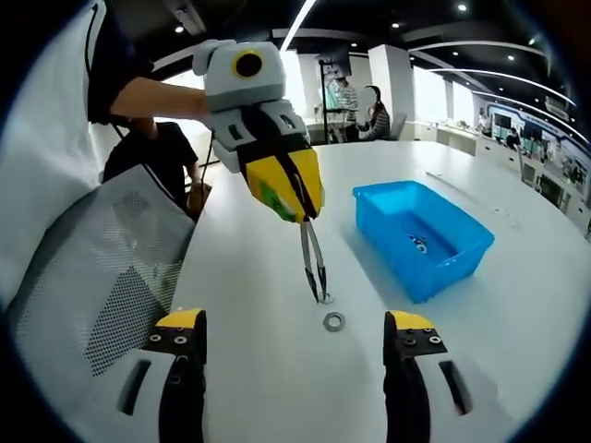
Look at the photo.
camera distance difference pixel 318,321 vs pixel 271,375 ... 4.0 centimeters.
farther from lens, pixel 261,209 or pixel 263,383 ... Pixel 261,209.
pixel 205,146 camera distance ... 371.9 centimeters.
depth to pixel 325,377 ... 11.2 centimeters.
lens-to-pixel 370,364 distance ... 11.5 centimeters.
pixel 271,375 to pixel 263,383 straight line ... 0.9 centimeters.
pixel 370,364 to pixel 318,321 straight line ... 6.1 centimeters.
